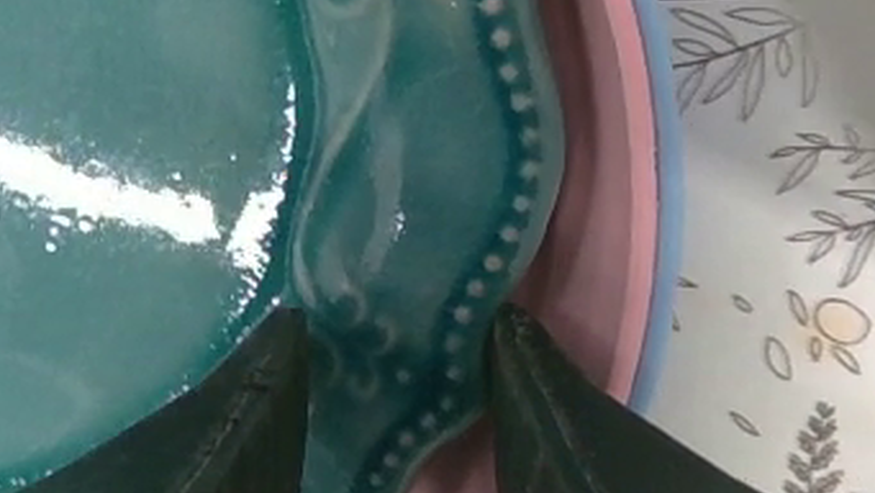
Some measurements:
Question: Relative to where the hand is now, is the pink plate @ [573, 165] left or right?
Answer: right

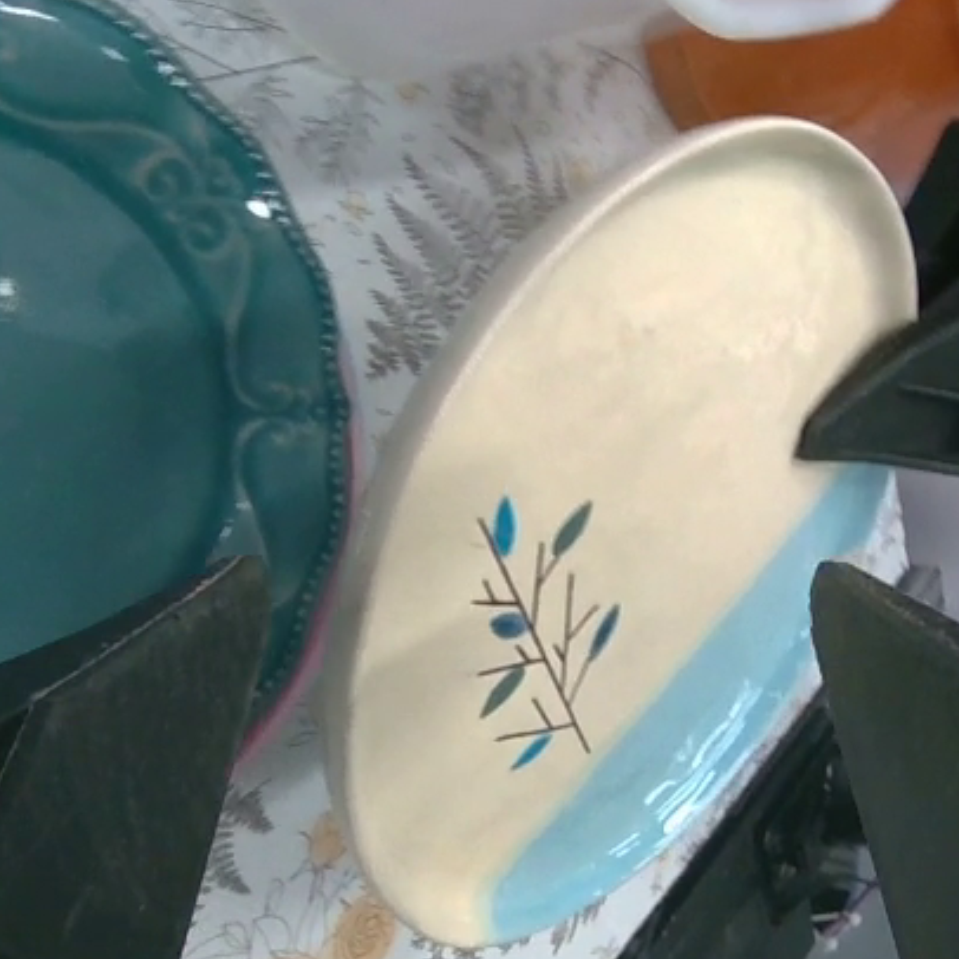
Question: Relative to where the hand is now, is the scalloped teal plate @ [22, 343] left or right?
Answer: left

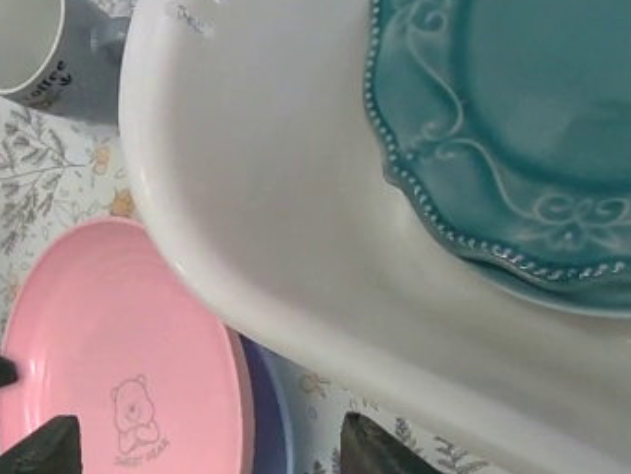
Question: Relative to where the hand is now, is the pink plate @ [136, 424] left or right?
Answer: left

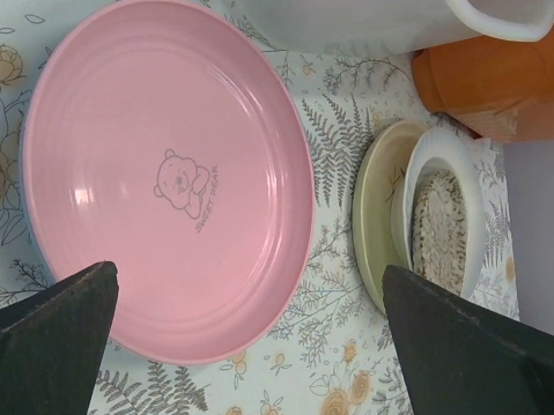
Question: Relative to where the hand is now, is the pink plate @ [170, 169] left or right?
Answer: left

